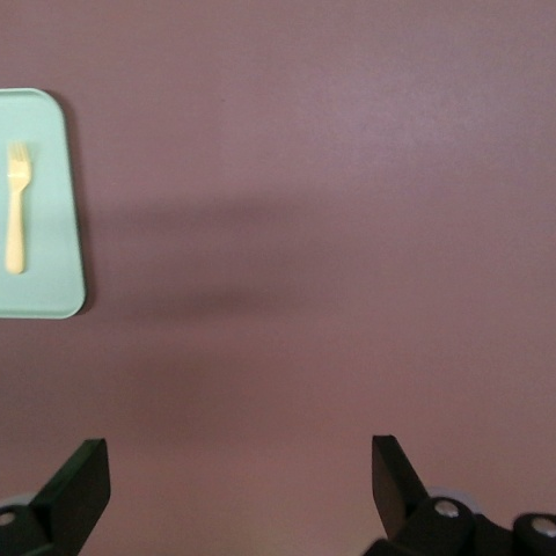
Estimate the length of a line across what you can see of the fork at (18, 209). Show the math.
Actual span ~ 15.7 cm
Edges: (17, 274), (20, 142)
Apparent span = sqrt((20 - 17)**2 + (274 - 142)**2) = 132 px
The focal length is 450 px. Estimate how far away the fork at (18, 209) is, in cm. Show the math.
Depth = focal length * actual span / apparent span = 450 * 15.7 / 132 = 53.5 cm
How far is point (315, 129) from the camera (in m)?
0.47
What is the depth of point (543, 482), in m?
0.56
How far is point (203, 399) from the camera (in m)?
0.57
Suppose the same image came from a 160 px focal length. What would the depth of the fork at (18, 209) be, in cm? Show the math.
Depth = focal length * actual span / apparent span = 160 * 15.7 / 132 = 19.0 cm
